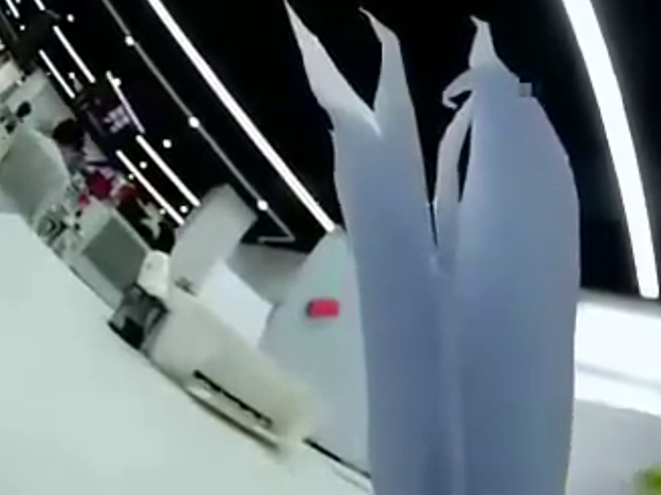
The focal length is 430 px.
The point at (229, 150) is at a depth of 5.53 m.
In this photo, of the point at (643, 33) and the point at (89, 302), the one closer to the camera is the point at (89, 302).
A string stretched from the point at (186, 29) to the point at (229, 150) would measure 2.08 m.
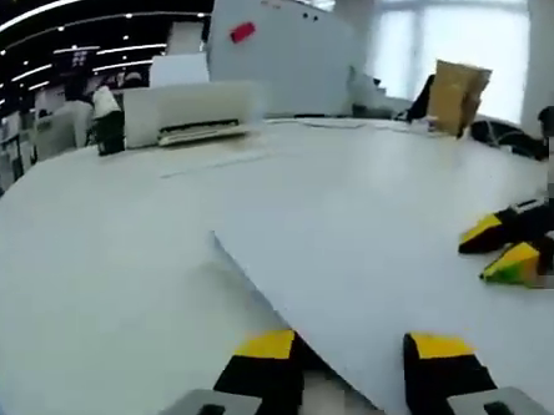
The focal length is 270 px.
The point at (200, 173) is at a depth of 0.40 m.
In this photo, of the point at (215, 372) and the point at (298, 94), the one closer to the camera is the point at (215, 372).
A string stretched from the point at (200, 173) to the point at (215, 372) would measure 0.33 m.
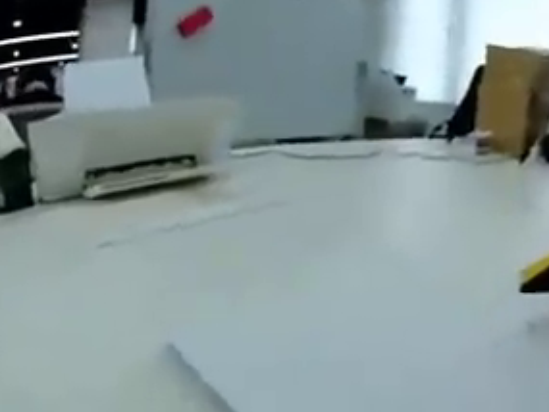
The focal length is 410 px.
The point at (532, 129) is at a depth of 1.37 m.
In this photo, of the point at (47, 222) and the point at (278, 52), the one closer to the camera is the point at (47, 222).
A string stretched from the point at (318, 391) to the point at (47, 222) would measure 0.52 m.
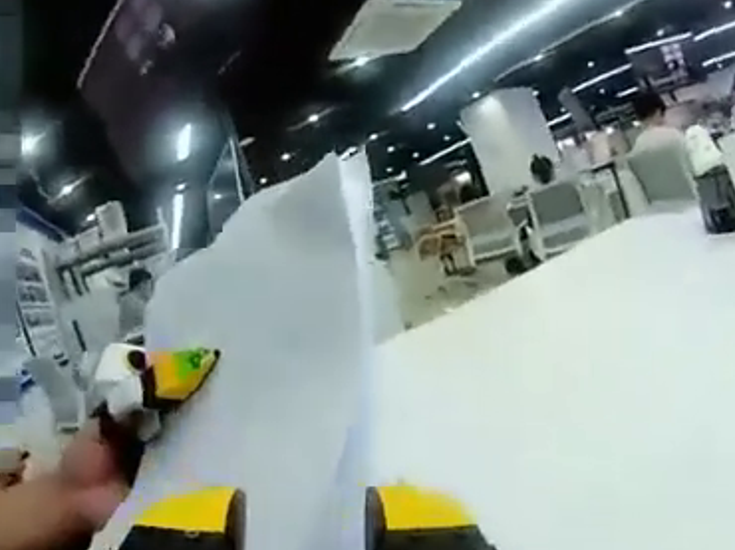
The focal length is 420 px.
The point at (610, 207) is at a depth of 3.19 m.
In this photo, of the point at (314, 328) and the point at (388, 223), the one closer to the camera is the point at (314, 328).
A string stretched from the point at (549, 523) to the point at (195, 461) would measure 0.21 m.
